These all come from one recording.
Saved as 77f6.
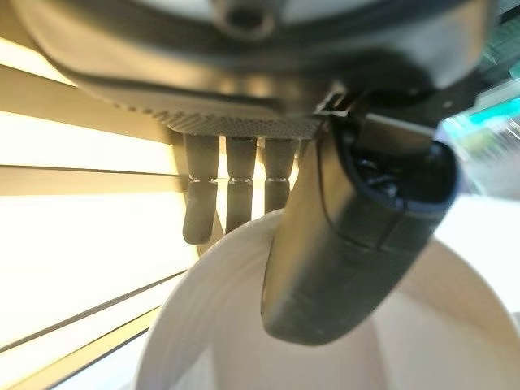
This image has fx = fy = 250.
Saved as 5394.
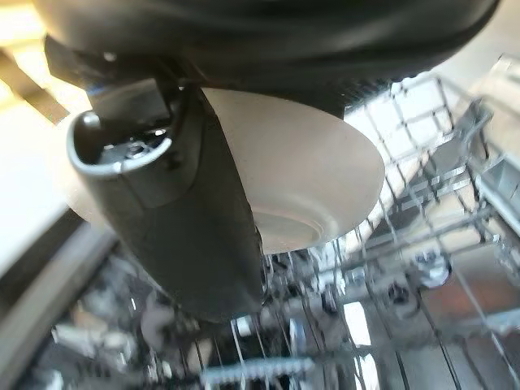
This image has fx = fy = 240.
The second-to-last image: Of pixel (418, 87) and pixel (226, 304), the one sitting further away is pixel (226, 304).
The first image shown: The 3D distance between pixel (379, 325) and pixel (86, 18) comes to 16 centimeters.
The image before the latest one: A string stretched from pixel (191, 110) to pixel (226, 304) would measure 9 centimeters.
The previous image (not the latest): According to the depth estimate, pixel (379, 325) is 14 centimeters from the camera.
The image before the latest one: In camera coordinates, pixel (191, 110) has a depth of 7 centimeters.
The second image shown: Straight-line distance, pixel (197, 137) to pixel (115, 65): 2 centimeters.
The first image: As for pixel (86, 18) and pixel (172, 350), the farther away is pixel (172, 350).
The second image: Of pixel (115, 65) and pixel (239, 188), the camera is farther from pixel (239, 188).
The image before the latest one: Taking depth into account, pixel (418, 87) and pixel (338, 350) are 14 centimeters apart.
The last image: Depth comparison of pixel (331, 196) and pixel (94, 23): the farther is pixel (331, 196).
